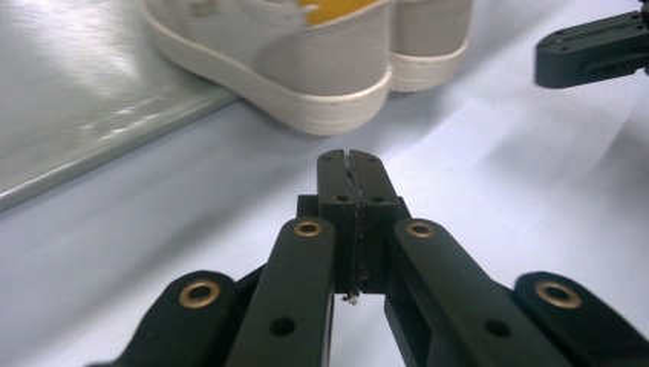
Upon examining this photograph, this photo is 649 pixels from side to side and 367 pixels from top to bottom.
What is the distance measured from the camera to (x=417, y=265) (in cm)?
6.3

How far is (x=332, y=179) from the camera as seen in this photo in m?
0.090

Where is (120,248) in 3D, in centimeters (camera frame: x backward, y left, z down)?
(-13.5, 8.4, 2.6)

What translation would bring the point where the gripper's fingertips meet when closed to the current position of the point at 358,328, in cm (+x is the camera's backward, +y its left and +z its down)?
(-2.7, -0.9, 6.3)

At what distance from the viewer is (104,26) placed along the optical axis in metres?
0.195

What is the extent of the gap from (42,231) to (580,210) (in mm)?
267

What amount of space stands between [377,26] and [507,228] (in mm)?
121

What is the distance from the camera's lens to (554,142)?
0.704 feet

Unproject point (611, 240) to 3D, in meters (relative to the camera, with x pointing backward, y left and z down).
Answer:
(-0.181, -0.157, 0.031)

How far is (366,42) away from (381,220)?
8.8 centimetres

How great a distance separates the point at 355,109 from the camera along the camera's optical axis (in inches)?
6.03

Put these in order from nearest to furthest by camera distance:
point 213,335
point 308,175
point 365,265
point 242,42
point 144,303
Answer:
point 213,335 < point 365,265 < point 144,303 < point 242,42 < point 308,175

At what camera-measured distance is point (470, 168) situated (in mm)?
190

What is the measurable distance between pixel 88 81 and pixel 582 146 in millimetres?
299

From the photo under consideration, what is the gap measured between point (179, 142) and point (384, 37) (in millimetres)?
110

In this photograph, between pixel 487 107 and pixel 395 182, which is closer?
pixel 395 182

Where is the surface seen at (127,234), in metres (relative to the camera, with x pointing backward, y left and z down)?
(-0.138, 0.082, 0.021)

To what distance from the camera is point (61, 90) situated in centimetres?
16.7

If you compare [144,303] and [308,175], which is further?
[308,175]

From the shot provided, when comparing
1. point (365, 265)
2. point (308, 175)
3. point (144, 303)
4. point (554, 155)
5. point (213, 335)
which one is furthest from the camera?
point (554, 155)

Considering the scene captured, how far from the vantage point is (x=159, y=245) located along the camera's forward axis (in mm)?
138

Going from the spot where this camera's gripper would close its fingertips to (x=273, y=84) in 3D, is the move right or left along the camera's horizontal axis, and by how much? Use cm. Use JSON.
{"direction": "left", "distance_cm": 2.8}

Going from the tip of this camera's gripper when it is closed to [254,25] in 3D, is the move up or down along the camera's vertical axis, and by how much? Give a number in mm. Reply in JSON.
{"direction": "up", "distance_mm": 60}

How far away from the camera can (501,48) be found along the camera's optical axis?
261 mm

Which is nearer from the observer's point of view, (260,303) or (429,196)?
(260,303)

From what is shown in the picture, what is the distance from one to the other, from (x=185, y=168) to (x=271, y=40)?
0.072 metres

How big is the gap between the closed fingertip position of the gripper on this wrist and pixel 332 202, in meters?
0.029
